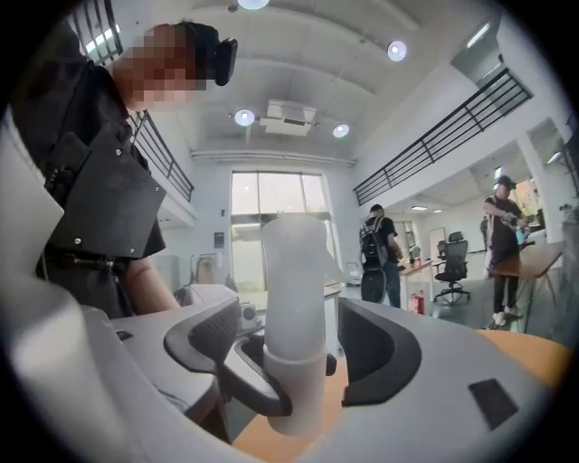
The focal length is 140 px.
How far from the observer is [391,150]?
4.15m

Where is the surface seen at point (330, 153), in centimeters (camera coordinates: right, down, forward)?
(214.4, -399.0, 630.7)

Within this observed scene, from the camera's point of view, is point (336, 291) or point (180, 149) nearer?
point (336, 291)

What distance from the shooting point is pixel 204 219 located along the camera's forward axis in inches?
176.13

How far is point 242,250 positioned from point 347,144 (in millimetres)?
7464

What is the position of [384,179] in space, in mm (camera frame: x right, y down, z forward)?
(3928, -2117, 4774)

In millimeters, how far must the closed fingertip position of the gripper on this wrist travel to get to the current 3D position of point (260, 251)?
5229

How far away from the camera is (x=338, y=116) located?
4752 millimetres

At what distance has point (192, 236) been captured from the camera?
421.2 centimetres

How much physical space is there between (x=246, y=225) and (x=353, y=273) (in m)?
4.83

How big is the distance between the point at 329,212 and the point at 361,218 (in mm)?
1663

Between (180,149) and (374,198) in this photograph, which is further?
(374,198)

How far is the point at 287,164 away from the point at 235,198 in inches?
111.93

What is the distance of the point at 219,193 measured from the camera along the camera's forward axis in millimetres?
4876

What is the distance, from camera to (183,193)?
3.90 metres

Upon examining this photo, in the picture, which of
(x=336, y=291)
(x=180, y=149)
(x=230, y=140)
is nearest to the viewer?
(x=336, y=291)

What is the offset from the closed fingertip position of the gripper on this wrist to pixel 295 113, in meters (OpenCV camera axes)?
(0.227, -4.120, 3.757)

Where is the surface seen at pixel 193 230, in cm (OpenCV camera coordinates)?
(-341.1, -1.7, 427.0)

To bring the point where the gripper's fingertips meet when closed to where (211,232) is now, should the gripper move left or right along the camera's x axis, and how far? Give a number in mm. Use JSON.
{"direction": "left", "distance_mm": 2753}

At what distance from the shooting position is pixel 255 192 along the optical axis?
558.4 centimetres

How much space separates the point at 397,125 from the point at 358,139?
2.16 metres

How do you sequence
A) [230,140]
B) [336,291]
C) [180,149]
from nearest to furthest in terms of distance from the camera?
[336,291]
[180,149]
[230,140]

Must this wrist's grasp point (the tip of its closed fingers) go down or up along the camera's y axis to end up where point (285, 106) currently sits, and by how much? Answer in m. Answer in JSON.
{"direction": "up", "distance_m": 4.392}

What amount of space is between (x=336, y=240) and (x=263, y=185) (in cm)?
401.3

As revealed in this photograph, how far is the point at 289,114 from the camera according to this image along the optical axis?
3.78 meters

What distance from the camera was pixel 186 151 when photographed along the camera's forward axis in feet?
13.09

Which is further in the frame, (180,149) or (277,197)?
(277,197)
